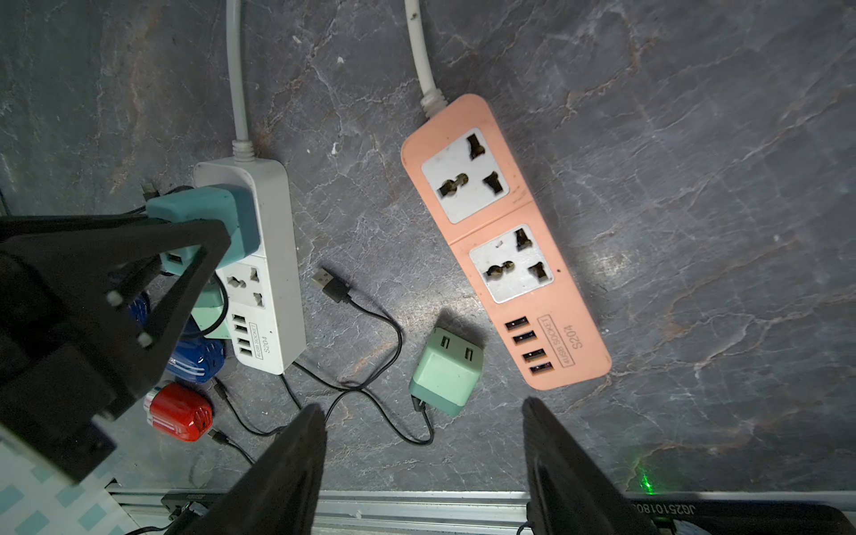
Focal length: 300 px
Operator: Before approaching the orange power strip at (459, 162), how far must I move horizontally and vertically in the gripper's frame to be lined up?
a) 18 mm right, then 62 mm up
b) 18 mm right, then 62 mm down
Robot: a) 18 mm right, then 62 mm up
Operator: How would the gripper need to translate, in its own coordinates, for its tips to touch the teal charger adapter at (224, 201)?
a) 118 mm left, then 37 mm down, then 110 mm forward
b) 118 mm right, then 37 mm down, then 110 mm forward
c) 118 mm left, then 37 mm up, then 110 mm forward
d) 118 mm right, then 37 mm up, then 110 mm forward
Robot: c) 118 mm left, then 37 mm up, then 110 mm forward
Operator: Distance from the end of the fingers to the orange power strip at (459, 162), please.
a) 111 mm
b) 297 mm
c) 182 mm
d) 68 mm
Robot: a) 111 mm
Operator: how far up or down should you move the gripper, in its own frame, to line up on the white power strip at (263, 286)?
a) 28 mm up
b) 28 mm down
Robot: b) 28 mm down
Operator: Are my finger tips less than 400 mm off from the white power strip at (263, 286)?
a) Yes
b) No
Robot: a) Yes
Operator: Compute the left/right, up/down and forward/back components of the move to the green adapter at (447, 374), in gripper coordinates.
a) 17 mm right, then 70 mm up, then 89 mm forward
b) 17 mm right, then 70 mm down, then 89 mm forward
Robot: b) 17 mm right, then 70 mm down, then 89 mm forward
